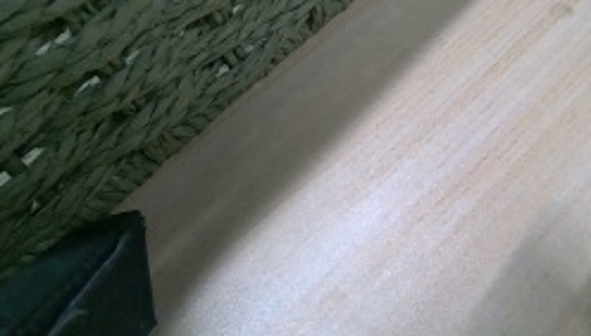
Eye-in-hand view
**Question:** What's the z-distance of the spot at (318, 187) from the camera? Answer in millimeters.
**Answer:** Roughly 112 mm.

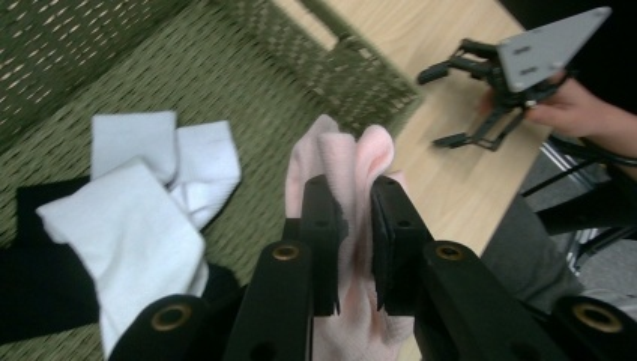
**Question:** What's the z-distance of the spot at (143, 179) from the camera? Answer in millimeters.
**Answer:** Roughly 273 mm.

